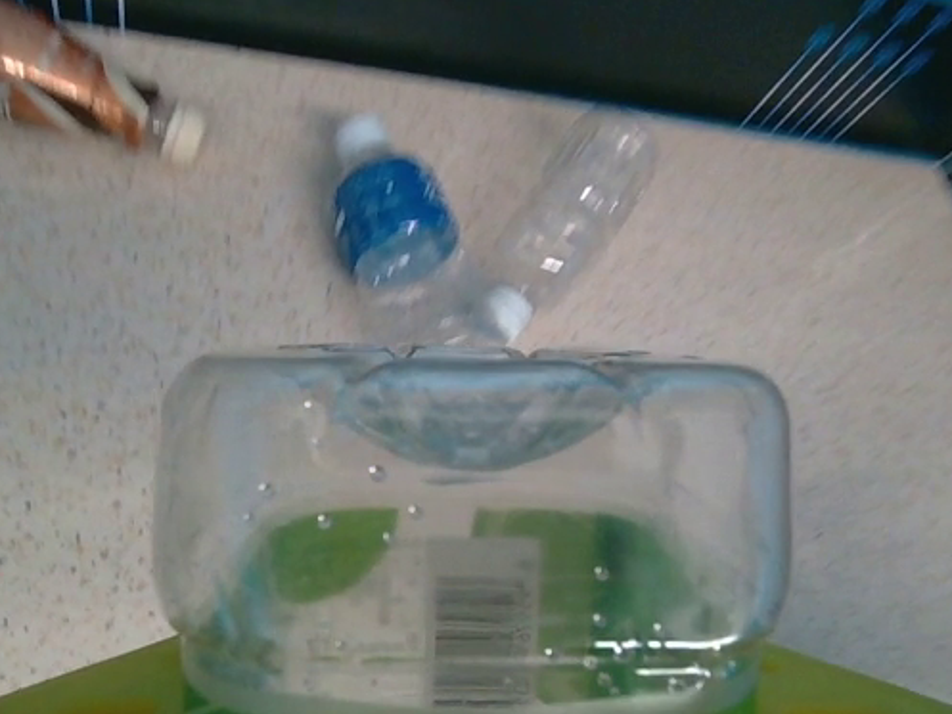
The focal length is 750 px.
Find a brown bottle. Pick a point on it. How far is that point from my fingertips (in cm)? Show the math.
Where the fingertips would meet: at (469, 661), depth: about 9.3 cm
Brown bottle: at (0, 54), depth: about 36.1 cm
Ahead = object depth - fingertip depth = 36.1 - 9.3 = 26.8 cm
Right of the fingertips: about -22.6 cm
Down from the fingertips: about -19.7 cm
Distance = sqrt(ahead^2 + right^2 + down^2) = sqrt(26.8^2 + (-22.6)^2 + (-19.7)^2) = 40.2 cm
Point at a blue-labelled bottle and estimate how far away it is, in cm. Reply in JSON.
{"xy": [393, 226], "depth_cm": 39.2}
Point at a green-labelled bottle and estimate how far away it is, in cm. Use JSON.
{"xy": [470, 561], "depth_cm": 5.4}
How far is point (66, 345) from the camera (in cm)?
36.5
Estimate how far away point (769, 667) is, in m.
0.076
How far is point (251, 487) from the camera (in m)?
0.055
